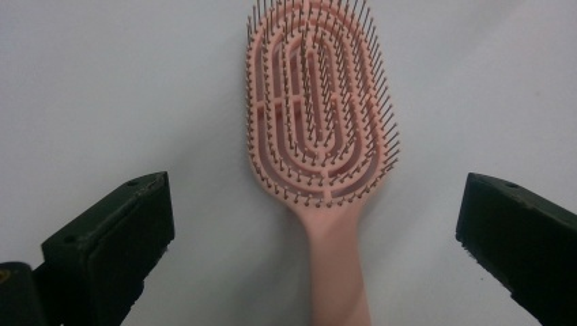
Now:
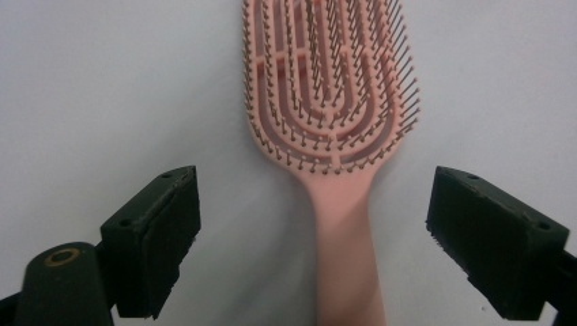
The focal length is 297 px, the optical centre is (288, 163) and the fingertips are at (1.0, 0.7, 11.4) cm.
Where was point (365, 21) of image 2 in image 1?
[352, 71]
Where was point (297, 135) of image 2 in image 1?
[293, 172]
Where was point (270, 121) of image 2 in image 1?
[269, 159]
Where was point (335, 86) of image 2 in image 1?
[326, 128]
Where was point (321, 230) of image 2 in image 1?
[314, 258]
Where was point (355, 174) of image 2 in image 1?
[345, 207]
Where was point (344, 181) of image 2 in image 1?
[335, 213]
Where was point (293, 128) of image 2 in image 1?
[289, 166]
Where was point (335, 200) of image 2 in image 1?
[327, 231]
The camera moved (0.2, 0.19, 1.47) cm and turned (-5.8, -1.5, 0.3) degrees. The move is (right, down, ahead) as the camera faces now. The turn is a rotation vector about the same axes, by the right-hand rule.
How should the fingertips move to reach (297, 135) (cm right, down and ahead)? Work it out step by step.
In image 1: (293, 172)
Lens distortion: small
Without the rotation = (293, 172) rotated by (5.8, 1.5, -0.3) degrees = (301, 142)
Parallax in y = 142 - 135 = 7 px, too small to triangulate
Depth ≈ 12.9 cm
Right of the camera = (x - centre x) · depth / focal length = (297 - 288) · 12.9 / 297 = 0.4 cm
Down from the camera = (y - centre y) · depth / focal length = (135 - 163) · 12.9 / 297 = -1.2 cm
Offset = (right, down, depth) - fingertips = (0.4, -1.2, 12.9) - (1.0, 0.7, 11.4) = (-0.6, -1.9, 1.5) cm
Is that point where the fingertips would close? no
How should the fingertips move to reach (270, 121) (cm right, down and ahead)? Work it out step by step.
In image 1: (269, 159)
Lens distortion: small
Without the rotation = (269, 159) rotated by (5.8, 1.5, -0.3) degrees = (277, 129)
Parallax in y = 129 - 121 = 8 px, too small to triangulate
Depth ≈ 13.3 cm
Right of the camera = (x - centre x) · depth / focal length = (270 - 288) · 13.3 / 297 = -0.8 cm
Down from the camera = (y - centre y) · depth / focal length = (121 - 163) · 13.3 / 297 = -1.9 cm
Offset = (right, down, depth) - fingertips = (-0.8, -1.9, 13.3) - (1.0, 0.7, 11.4) = (-1.8, -2.6, 1.9) cm
Is that point where the fingertips would close? no
